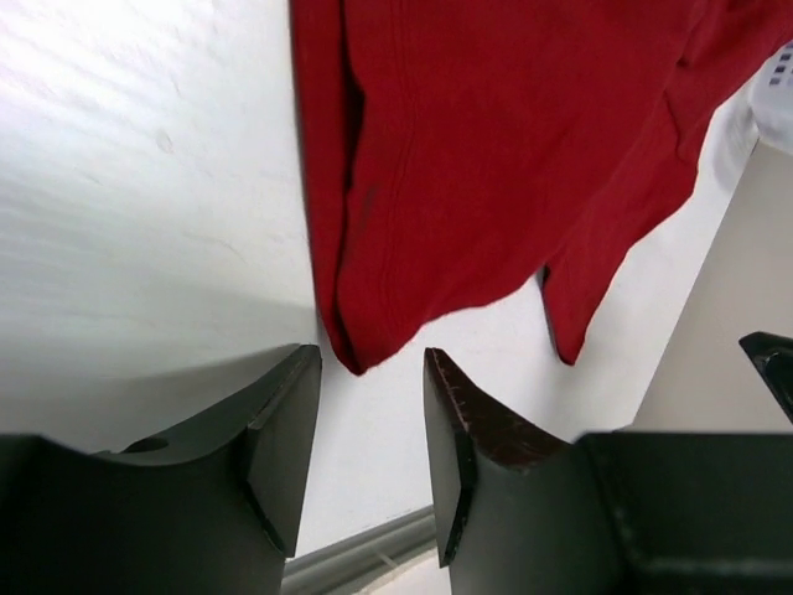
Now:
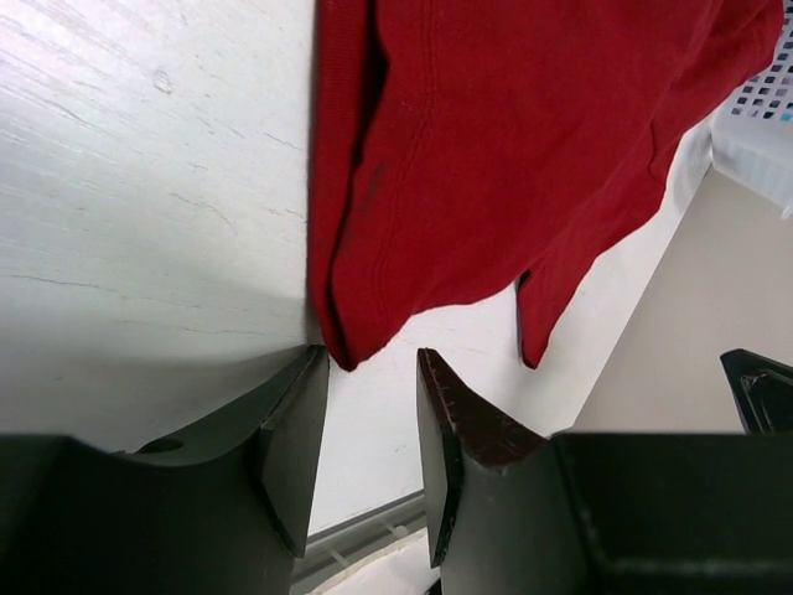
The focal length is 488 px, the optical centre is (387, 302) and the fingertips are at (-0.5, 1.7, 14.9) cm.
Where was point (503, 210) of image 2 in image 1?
[506, 214]
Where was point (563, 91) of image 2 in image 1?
[553, 93]
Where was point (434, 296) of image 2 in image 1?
[446, 302]
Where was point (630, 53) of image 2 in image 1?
[622, 47]
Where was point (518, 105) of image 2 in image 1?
[506, 115]
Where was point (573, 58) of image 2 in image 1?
[559, 64]
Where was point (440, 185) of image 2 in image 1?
[435, 197]
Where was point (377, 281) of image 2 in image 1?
[383, 292]
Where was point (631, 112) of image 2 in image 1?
[631, 102]
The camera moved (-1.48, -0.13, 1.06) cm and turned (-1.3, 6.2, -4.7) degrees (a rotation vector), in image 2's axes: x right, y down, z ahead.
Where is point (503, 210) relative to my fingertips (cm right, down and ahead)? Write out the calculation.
In image 1: (506, 214)
Lens distortion: small
Corrected for the turn = (506, 214) rotated by (1.3, -6.2, 4.7) degrees = (459, 212)
Shift in x = 459 - 503 = -44 px
Pixels from centre = 459 - 387 = 72 px
Depth = (focal length * move right - pixels from centre * move ahead) / shift = (488 * (-1.48) - 72 * 1.06) / (-44) = (-722.24 - 76.32) / (-44) = -798.56 / (-44) = 18.1 cm
Right of the camera = (x - centre x) * depth / focal length = (503 - 387) * 18.1 / 488 = 4.3 cm
Down from the camera = (y - centre y) * depth / focal length = (210 - 302) * 18.1 / 488 = -3.4 cm
From the fingertips = (right, down, depth) - fingertips = (4.3, -3.4, 18.1) - (-0.5, 1.7, 14.9) = (4.8, -5.1, 3.2) cm
Between the fingers? no
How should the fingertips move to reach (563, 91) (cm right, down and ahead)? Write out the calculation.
In image 1: (553, 93)
Lens distortion: small
Corrected for the turn = (553, 93) rotated by (1.3, -6.2, 4.7) degrees = (514, 99)
Shift in x = 514 - 563 = -49 px
Pixels from centre = 514 - 387 = 127 px
Depth = (focal length * move right - pixels from centre * move ahead) / shift = (488 * (-1.48) - 127 * 1.06) / (-49) = (-722.24 - 134.62) / (-49) = -856.86 / (-49) = 17.5 cm
Right of the camera = (x - centre x) * depth / focal length = (563 - 387) * 17.5 / 488 = 6.3 cm
Down from the camera = (y - centre y) * depth / focal length = (91 - 302) * 17.5 / 488 = -7.6 cm
From the fingertips = (right, down, depth) - fingertips = (6.3, -7.6, 17.5) - (-0.5, 1.7, 14.9) = (6.8, -9.3, 2.6) cm
Between the fingers? no
